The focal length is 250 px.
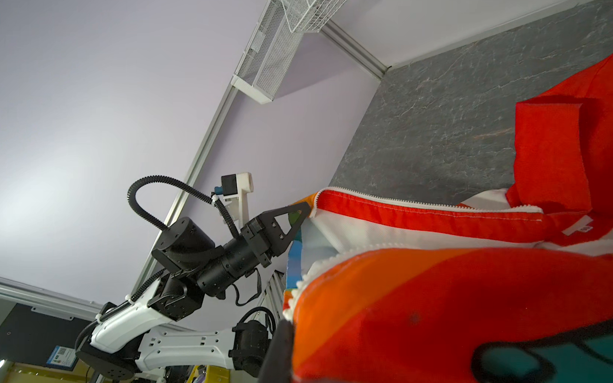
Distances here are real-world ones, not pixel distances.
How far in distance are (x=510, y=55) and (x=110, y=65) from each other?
870 millimetres

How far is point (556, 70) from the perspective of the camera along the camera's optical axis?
1.162ft

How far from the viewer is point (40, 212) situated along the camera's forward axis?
2.074 feet

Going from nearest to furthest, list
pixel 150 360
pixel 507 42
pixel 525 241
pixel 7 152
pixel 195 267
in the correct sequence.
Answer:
pixel 525 241 → pixel 195 267 → pixel 507 42 → pixel 150 360 → pixel 7 152

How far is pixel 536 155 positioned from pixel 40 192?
1.017 meters

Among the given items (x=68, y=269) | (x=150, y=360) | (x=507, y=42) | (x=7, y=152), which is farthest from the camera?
(x=68, y=269)

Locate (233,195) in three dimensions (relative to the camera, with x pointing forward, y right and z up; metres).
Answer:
(0.391, -0.116, -0.005)

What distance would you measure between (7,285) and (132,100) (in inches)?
22.36

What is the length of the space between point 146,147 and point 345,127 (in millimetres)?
607

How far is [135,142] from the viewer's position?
26.36 inches

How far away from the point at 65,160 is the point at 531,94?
992 mm

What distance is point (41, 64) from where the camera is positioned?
58.0cm

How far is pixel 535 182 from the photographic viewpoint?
0.946 ft

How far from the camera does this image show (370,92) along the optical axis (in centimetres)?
84.4

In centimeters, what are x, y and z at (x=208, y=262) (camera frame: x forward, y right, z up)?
(38.3, -15.4, -10.3)

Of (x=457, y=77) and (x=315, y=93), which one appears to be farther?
(x=315, y=93)

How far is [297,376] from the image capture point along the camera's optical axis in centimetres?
6.7

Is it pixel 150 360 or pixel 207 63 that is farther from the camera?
pixel 207 63

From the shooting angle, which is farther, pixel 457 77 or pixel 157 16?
pixel 157 16

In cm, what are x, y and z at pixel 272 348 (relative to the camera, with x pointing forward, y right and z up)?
(7.7, -1.1, -4.6)

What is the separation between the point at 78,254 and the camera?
2.222 ft

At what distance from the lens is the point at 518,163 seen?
309mm

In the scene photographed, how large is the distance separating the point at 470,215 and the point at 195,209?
0.700 meters
